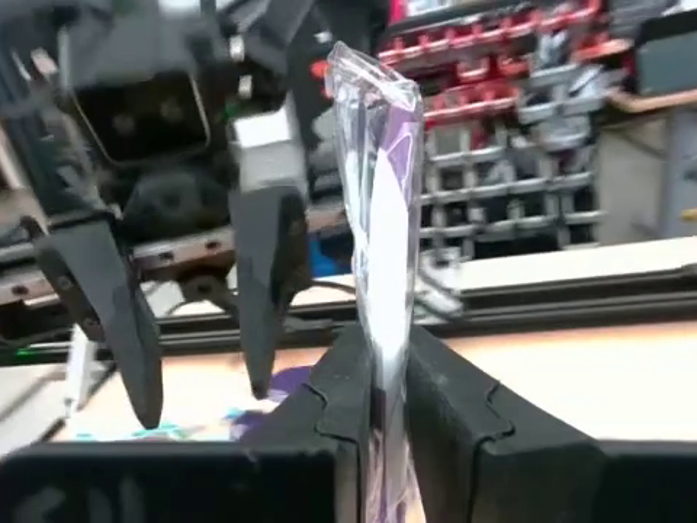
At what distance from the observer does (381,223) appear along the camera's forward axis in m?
0.099

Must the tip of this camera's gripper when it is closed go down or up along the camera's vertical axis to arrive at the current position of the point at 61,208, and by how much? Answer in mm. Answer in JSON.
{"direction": "up", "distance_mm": 81}

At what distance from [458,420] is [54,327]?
8.40 inches

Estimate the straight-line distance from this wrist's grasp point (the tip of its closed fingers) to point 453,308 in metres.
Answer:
0.439

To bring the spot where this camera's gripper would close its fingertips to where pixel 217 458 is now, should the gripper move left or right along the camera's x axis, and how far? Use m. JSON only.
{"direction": "left", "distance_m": 0.017}

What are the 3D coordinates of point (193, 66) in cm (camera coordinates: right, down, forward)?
(-5.6, -7.1, 16.9)

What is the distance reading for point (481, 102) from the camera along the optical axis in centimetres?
197.7

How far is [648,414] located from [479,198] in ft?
5.890

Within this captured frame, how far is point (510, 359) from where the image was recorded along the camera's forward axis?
46.9 cm

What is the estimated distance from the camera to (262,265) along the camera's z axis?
17.0cm

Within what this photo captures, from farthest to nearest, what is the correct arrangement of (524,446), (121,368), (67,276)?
(67,276)
(121,368)
(524,446)

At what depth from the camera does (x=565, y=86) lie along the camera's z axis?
6.108 feet

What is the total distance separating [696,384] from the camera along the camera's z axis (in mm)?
395

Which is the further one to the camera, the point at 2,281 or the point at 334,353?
the point at 2,281

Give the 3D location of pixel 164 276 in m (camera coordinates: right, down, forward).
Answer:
(-0.082, 0.007, 0.206)

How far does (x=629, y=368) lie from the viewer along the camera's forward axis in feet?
1.401

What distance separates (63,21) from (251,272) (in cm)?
14.0

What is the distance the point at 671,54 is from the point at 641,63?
0.308 ft

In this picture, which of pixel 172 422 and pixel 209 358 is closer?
pixel 172 422

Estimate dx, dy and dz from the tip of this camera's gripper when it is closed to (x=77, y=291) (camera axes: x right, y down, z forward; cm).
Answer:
(-11.0, -0.8, 6.5)

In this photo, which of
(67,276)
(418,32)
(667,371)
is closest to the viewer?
(67,276)

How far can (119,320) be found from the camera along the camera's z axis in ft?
0.519

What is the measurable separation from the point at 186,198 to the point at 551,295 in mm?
446

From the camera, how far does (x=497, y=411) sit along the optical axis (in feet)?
0.217

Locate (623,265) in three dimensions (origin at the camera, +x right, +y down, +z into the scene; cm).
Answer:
(32.4, 0.4, 56.3)

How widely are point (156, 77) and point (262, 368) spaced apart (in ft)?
0.360

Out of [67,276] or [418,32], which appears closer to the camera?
[67,276]
